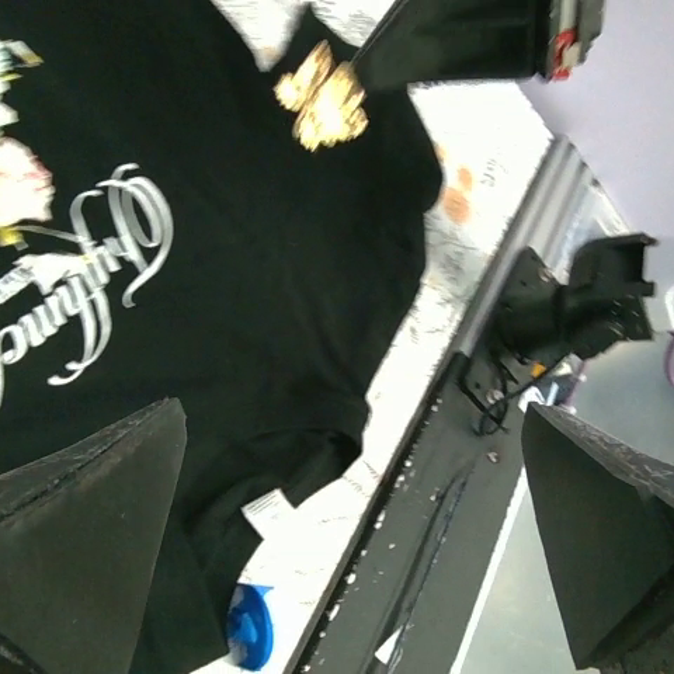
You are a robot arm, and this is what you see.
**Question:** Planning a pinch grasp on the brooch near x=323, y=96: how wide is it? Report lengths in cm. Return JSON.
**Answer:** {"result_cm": 3.5}

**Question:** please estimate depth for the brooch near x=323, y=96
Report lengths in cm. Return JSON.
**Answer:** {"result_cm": 28.2}

